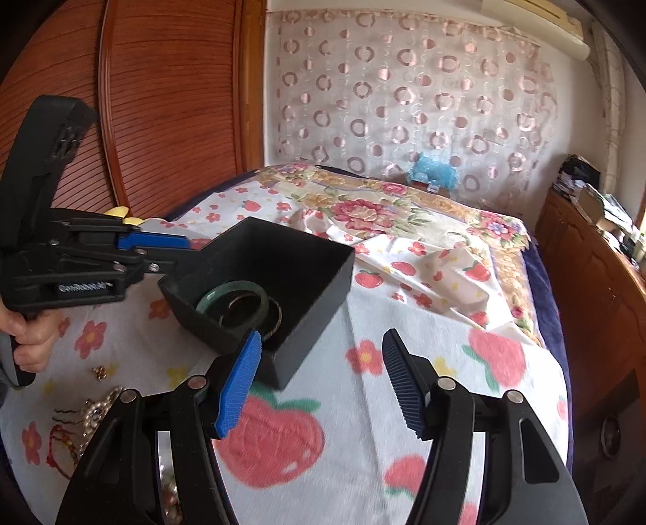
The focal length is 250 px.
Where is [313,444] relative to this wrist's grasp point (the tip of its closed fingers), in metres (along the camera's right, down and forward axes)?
(-0.007, 0.081, 0.012)

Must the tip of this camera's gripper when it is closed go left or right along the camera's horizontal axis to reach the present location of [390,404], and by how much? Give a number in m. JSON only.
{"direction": "right", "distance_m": 0.050}

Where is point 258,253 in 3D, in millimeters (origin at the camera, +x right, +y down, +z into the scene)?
(-71, -21, 275)

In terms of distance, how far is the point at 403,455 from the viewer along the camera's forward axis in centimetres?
13.2

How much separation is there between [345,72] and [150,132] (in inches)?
59.53

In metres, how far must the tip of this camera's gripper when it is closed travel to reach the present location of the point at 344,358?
0.08

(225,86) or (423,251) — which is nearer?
(423,251)

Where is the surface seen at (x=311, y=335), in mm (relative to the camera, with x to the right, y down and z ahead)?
(-8, 48, 184)

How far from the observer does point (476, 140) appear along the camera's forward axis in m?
1.37

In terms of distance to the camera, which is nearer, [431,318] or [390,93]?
[431,318]

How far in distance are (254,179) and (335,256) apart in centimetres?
105.0

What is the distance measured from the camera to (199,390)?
0.07 m

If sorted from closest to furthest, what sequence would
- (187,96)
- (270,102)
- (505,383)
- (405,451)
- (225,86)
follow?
(405,451) → (505,383) → (187,96) → (225,86) → (270,102)

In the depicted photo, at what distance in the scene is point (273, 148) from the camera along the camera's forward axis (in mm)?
2086

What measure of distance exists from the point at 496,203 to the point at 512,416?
202.2 cm

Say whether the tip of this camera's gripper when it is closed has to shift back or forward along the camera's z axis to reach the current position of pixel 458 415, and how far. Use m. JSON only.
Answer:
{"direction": "back", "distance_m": 0.072}

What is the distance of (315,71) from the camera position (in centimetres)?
151.2

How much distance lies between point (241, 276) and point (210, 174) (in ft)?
3.37

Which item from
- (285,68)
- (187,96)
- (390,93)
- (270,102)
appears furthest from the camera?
(270,102)

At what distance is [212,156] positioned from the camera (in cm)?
102.2

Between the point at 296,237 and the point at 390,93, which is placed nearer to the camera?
the point at 296,237

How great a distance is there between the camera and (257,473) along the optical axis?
121 millimetres

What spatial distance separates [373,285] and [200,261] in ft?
1.76

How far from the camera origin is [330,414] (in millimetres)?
159

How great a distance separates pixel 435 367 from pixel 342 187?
1131 mm

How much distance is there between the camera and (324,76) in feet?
4.99

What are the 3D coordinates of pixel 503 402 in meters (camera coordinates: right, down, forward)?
(0.061, 0.044, 0.058)
